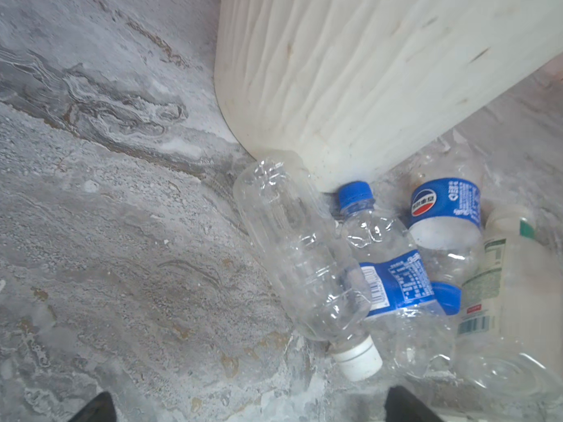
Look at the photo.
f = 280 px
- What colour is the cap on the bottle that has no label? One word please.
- White
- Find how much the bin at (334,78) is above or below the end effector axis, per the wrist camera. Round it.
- 10 centimetres up
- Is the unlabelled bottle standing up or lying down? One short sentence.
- It's lying on its side.
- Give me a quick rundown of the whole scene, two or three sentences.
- Several clear plastic bottles are grouped together on a grey marbled surface, some with labels and one without. A big off-white container with a ridged side stands behind them at the top of the frame. Dark, blurry gripper tips poke in at the bottom edge.
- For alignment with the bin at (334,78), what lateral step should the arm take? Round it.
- 5 centimetres right
